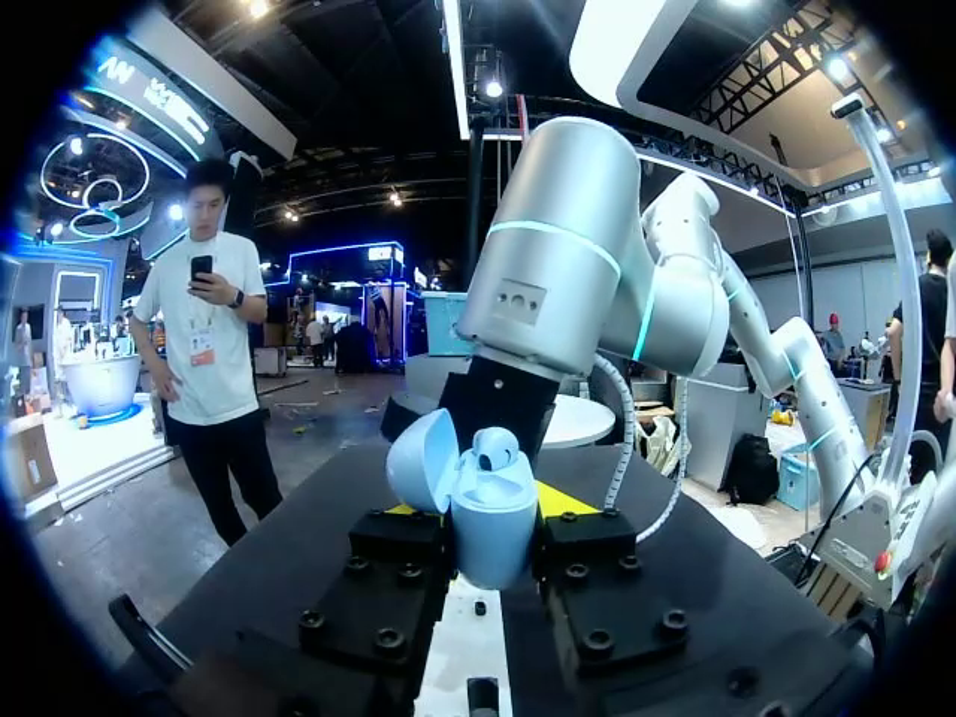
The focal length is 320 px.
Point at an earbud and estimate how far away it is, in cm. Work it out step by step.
Location: (496, 448)
Opposite edges: (489, 427), (502, 468)
Size in pixels = √((502 - 489)² + (468 - 427)²) = 43 px
Physical size ≈ 1.4 cm
Distance = focal length × physical size / size in pixels = 320 × 1.4 / 43 = 10.4 cm
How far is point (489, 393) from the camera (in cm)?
18.8
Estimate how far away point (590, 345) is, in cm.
18.3
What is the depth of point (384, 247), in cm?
577.8
